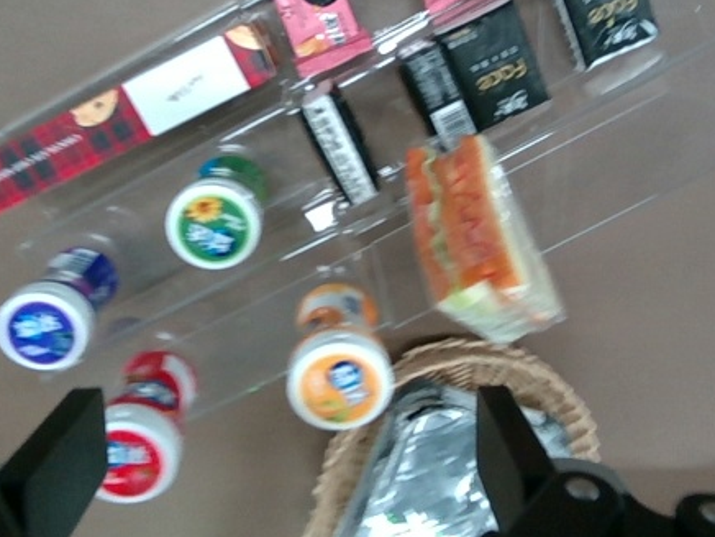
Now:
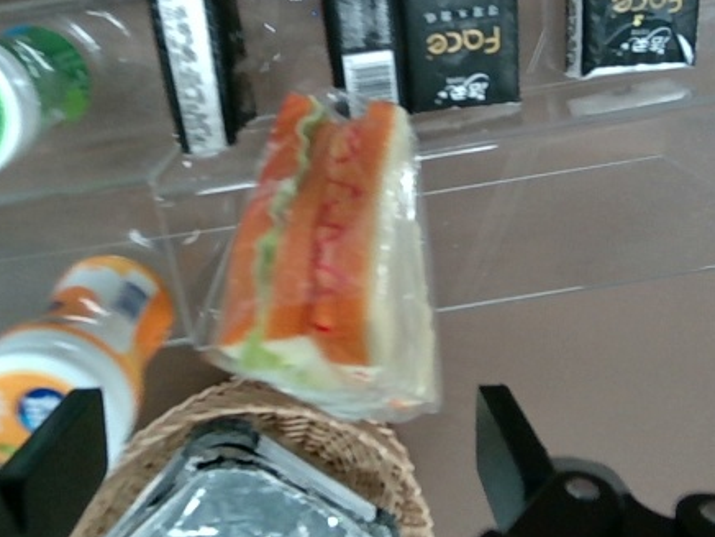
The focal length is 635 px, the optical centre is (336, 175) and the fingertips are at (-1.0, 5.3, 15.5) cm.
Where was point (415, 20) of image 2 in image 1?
[466, 73]
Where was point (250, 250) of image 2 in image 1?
[429, 248]
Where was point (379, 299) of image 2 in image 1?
[514, 250]
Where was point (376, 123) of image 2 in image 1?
[470, 151]
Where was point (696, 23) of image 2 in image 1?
[651, 9]
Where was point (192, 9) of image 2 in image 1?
[331, 117]
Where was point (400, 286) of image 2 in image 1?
[520, 241]
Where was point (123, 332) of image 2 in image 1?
[362, 322]
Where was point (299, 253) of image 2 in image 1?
[458, 241]
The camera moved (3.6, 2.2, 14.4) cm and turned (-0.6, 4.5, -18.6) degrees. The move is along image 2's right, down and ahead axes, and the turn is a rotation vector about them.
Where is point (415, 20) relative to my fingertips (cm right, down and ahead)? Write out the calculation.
In image 1: (466, 73)
Lens distortion: small
Corrected for the turn = (466, 73) rotated by (0.6, -4.5, 18.6) degrees = (442, 106)
Disparity in y = 106 − 20 = 86 px
Pixels from centre = 106 − 175 = -69 px
Depth = (focal length × move down − pixels from centre × move ahead) / disparity = (635 × 2.2 − (-69) × 14.4) / 86 = (1397 − (-993.6)) / 86 = 2390.6 / 86 = 27.8 cm
Right of the camera = (x − centre x) × depth / focal length = (415 − 336) × 27.8 / 635 = 3.5 cm
Down from the camera = (y − centre y) × depth / focal length = (20 − 175) × 27.8 / 635 = -6.8 cm
Offset = (right, down, depth) − fingertips = (3.5, -6.8, 27.8) − (-1.0, 5.3, 15.5) = (4.5, -12.1, 12.3) cm
Between the fingers? no
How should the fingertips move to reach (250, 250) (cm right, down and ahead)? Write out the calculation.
In image 1: (429, 248)
Lens distortion: small
Corrected for the turn = (429, 248) rotated by (0.6, -4.5, 18.6) degrees = (353, 259)
Disparity in x = 353 − 250 = 103 px
Pixels from centre = 353 − 336 = 17 px
Depth = (focal length × move right − pixels from centre × move ahead) / disparity = (635 × 3.6 − 17 × 14.4) / 103 = (2286 − 244.8) / 103 = 2041.2 / 103 = 19.8 cm
Right of the camera = (x − centre x) × depth / focal length = (250 − 336) × 19.8 / 635 = -2.7 cm
Down from the camera = (y − centre y) × depth / focal length = (250 − 175) × 19.8 / 635 = 2.3 cm
Offset = (right, down, depth) − fingertips = (-2.7, 2.3, 19.8) − (-1.0, 5.3, 15.5) = (-1.7, -3.0, 4.3) cm
Between the fingers? no
